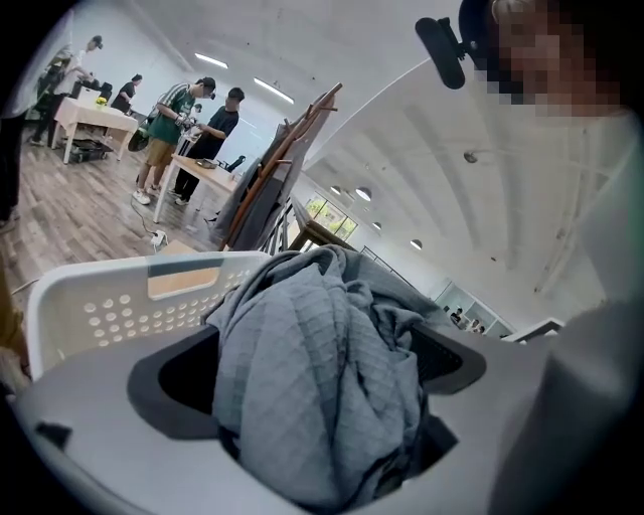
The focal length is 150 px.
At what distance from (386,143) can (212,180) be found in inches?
158.13

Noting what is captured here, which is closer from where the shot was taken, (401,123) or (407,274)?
(401,123)

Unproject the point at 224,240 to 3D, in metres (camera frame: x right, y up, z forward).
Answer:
(-0.548, 0.082, 0.777)

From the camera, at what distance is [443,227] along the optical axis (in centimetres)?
452.7

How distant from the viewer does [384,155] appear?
363.6cm

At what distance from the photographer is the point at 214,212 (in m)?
2.316

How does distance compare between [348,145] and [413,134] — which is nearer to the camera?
[413,134]

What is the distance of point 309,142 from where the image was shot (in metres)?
0.729

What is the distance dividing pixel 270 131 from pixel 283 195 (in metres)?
4.670

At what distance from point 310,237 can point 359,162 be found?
17.292 feet

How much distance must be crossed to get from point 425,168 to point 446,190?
82.3cm

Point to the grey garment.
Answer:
(322, 362)

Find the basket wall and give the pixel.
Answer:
[110,302]

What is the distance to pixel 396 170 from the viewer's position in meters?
3.880

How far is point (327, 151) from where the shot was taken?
281.7 centimetres

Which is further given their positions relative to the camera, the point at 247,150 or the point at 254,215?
the point at 247,150

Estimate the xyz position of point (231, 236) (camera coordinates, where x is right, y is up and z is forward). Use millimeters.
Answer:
(-503, 104, 780)

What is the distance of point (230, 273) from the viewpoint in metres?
0.176

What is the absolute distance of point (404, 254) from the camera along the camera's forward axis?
19.890 ft
